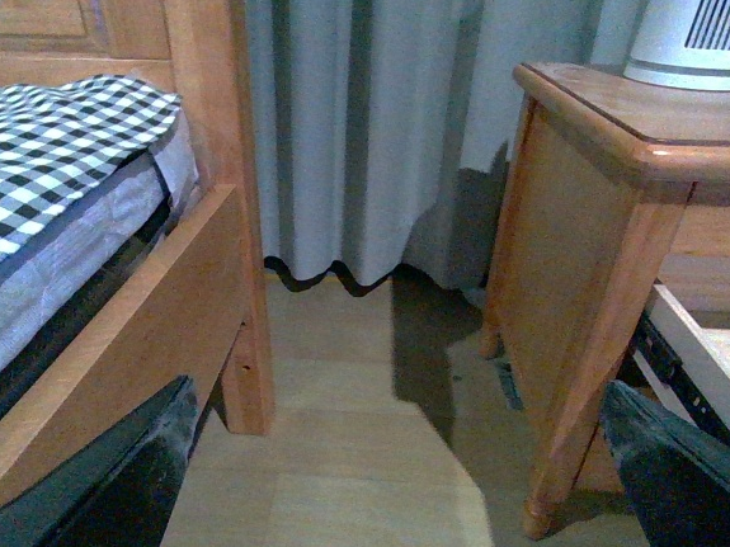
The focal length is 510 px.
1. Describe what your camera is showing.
I see a wooden bed frame with a checkered cloth on the left, a wooden cabinet with an open drawer and a white object on top on the right, and a grey-blue curtain behind a pale floor, with dark gripper fingers at the lower edges.
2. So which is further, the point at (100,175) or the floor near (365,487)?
floor near (365,487)
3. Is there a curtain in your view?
Yes, a curtain hangs in the background.
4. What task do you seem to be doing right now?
It isn't clear from this one view, but I may be doing something with the open drawer on the right.
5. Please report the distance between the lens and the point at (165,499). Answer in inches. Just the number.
3.4
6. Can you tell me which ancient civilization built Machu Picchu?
The Inca built Machu Picchu.
